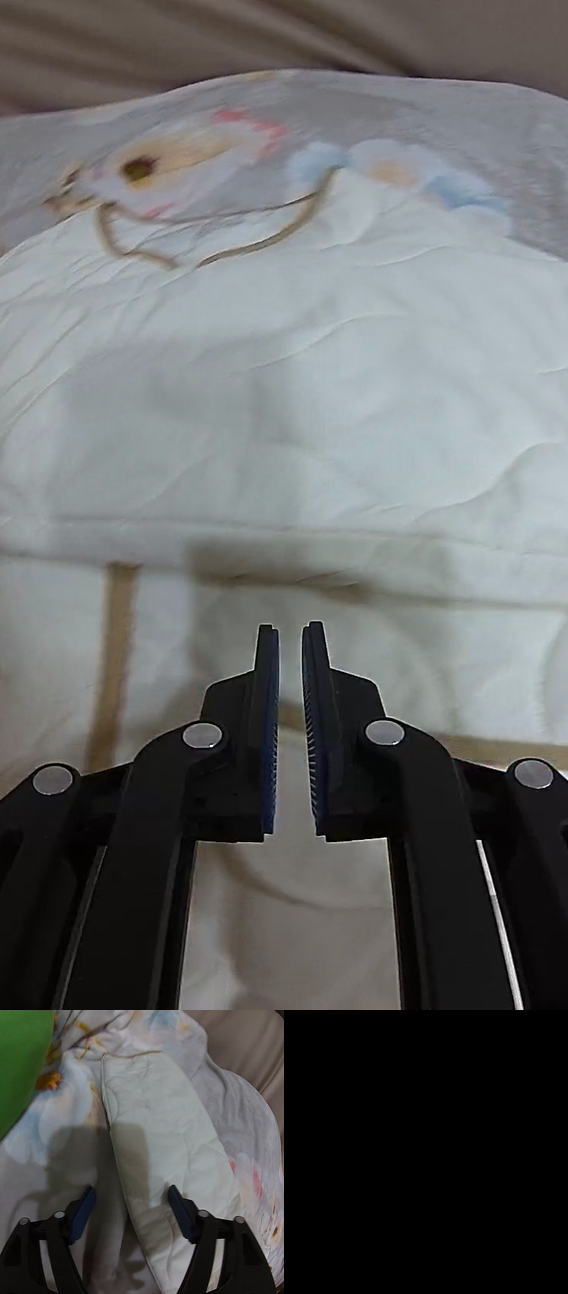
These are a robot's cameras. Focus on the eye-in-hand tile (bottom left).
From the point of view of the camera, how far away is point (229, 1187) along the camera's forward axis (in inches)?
5.90

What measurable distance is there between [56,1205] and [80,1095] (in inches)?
4.53

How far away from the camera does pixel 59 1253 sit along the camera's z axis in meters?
0.041

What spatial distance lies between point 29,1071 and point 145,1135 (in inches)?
4.96

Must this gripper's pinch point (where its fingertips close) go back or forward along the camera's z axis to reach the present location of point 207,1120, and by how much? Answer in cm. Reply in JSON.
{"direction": "forward", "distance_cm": 4.4}

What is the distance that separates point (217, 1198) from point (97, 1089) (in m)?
0.193

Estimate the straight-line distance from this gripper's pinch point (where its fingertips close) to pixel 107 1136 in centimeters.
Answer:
5.6

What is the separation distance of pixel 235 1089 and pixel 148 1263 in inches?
15.32

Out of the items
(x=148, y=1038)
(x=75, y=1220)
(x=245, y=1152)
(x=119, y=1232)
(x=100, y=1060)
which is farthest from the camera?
(x=245, y=1152)

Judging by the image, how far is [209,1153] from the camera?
0.152m

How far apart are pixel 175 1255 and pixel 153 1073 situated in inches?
8.90

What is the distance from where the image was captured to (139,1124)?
0.131m

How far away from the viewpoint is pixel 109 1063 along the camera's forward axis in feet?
0.506

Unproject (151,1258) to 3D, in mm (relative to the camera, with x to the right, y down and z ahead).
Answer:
(11, 95, 92)

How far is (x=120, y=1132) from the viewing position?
0.123m

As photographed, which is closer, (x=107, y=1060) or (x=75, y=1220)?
(x=75, y=1220)

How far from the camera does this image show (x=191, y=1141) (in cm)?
14.9

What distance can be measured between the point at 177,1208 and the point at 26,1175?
0.443 ft

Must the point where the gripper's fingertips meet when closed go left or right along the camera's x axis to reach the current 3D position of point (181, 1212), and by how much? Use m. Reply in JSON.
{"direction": "right", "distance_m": 0.039}

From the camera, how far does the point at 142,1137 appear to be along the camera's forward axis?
12.7 cm

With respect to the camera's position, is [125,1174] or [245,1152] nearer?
[125,1174]

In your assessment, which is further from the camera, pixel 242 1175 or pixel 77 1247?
pixel 242 1175

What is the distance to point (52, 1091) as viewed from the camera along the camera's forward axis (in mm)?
117

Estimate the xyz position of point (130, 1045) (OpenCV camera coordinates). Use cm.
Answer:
(-1.5, -19.2, 18.6)

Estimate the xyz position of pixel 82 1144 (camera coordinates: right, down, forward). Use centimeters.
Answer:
(-5.6, -0.7, 11.9)

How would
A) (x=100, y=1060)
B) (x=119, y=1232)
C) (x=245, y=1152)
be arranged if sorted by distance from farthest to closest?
1. (x=245, y=1152)
2. (x=100, y=1060)
3. (x=119, y=1232)

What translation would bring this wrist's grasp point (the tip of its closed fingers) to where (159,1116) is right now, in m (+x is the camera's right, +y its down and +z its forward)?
(0.030, -0.074, 0.014)
